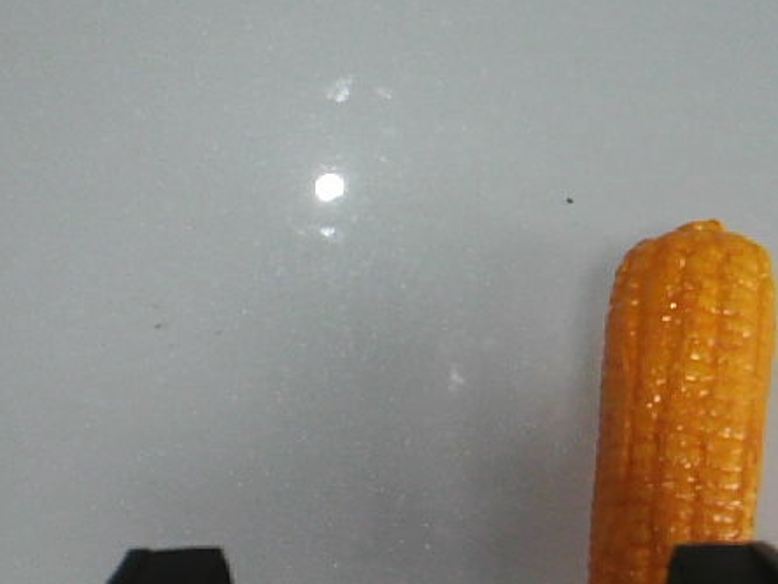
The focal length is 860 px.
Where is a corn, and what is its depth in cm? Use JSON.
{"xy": [693, 302], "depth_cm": 22.2}
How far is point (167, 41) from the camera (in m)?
0.319
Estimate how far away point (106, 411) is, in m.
0.278
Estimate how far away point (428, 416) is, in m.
0.267
